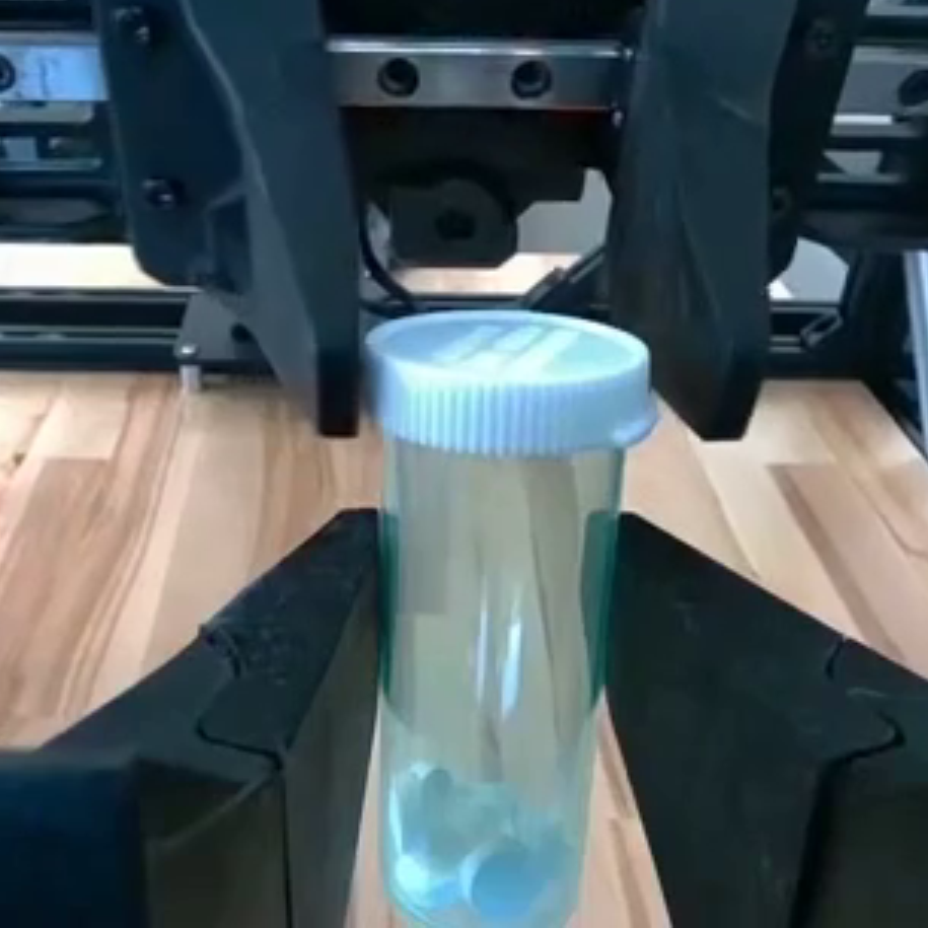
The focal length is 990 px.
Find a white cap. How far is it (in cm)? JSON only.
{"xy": [500, 381], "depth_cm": 9.0}
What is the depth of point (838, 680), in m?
0.069
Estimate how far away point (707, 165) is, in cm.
11.5
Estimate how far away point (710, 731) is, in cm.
7.5
